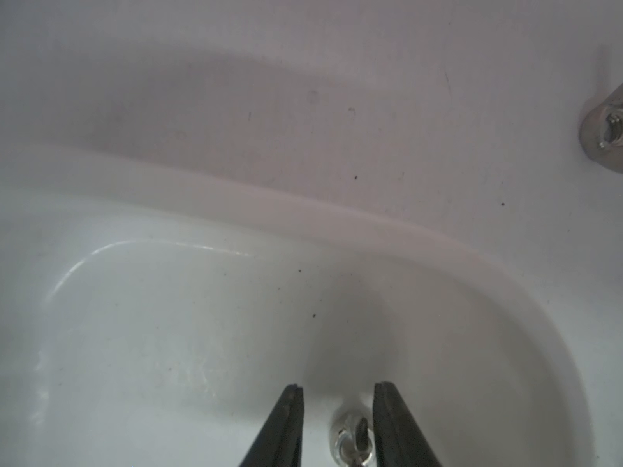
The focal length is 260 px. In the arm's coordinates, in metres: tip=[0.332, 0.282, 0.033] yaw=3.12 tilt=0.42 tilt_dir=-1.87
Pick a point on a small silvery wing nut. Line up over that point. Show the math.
Small silvery wing nut: at (350, 442)
Spot straight below the gripper: (323, 380)
Gap right in the picture ≈ 0.010 m
Gap up in the picture ≈ -0.023 m
Picture right, in the arm's axes = (cos(yaw), sin(yaw)) = (cos(3.12), sin(3.12)) = (-1.000, 0.022)
Picture up, in the arm's axes = (-sin(yaw), cos(yaw)) = (-0.022, -1.000)
Move = gap right · picture right + gap up · picture up = 0.010 · (-1.000, 0.022) + (-0.023) · (-0.022, -1.000) = (-0.009, 0.023) m
Goal = tip + move = (0.332, 0.282) + (-0.009, 0.023) = (0.323, 0.305) m
Distance to move = √((-0.009)² + 0.023²) = 0.025 m
Already lined up (within 0.02 m)? 0.025 ≥ 0.02, so no
